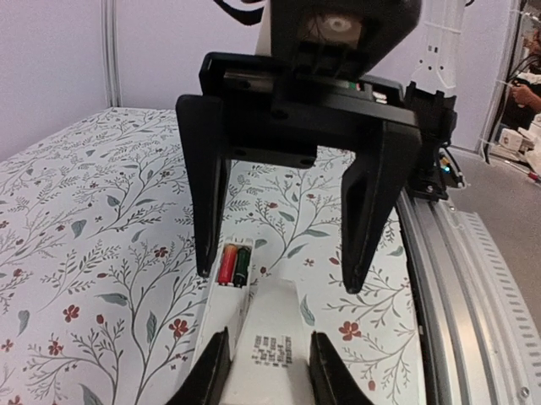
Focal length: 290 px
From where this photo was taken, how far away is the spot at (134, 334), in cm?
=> 18.5 cm
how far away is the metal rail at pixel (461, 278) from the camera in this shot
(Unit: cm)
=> 25.0 cm
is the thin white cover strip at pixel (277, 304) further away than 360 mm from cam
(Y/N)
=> N
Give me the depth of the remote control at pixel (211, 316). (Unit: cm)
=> 18.3 cm
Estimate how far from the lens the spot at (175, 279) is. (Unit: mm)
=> 236 mm
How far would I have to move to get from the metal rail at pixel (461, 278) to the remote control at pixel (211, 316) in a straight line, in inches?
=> 9.9 in
